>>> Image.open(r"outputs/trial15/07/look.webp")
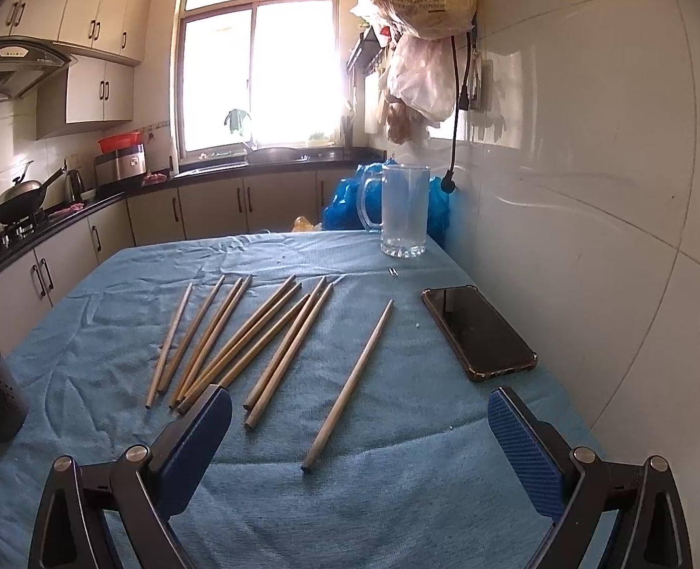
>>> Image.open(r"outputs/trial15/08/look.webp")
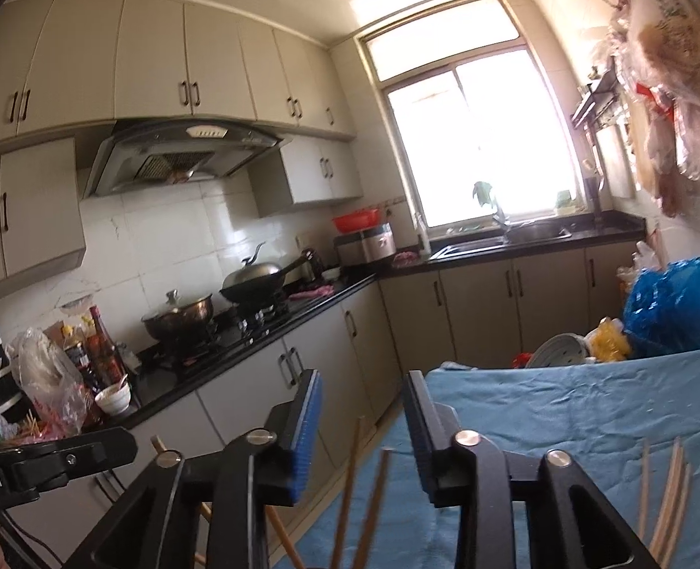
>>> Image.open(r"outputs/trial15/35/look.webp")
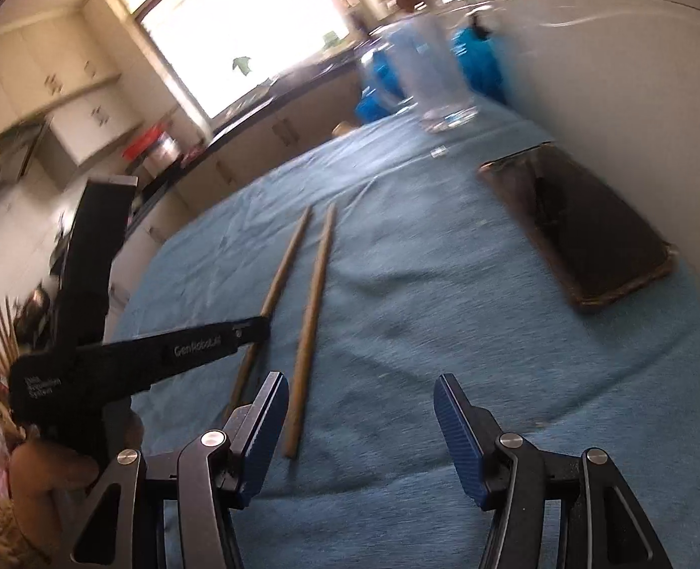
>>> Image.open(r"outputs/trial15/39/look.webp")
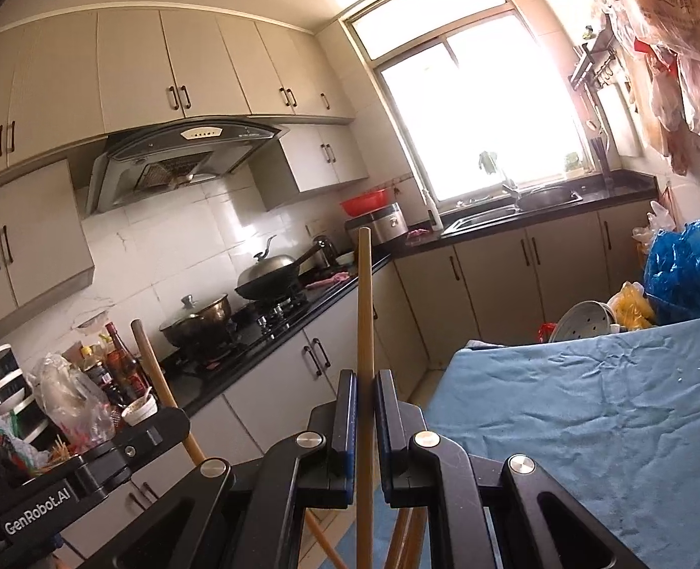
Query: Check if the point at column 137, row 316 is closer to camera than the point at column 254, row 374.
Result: no
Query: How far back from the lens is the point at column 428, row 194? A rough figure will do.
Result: Roughly 74 inches from the viewpoint.
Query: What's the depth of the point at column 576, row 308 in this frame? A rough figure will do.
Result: About 28 inches.
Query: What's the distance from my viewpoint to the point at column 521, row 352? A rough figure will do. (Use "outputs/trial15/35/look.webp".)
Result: I'd say 5 inches.
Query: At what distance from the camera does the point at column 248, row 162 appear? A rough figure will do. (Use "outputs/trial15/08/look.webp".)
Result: Looks like 58 inches.
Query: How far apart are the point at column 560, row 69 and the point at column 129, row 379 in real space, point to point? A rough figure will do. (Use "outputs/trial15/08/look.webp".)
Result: approx 105 inches
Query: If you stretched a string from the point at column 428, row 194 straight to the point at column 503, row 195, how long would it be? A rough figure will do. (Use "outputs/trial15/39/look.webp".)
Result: I'd say 19 inches.
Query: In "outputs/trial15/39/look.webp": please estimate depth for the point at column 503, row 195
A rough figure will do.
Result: Estimated at 67 inches.
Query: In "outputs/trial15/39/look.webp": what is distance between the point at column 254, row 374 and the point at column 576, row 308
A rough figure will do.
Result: My estimate is 39 inches.
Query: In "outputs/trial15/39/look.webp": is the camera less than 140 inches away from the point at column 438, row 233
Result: yes
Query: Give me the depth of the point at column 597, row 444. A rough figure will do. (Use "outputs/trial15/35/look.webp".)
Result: It's roughly 3 inches from the lens.
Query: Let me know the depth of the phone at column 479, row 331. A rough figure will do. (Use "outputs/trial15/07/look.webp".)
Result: Somewhere near 12 inches.
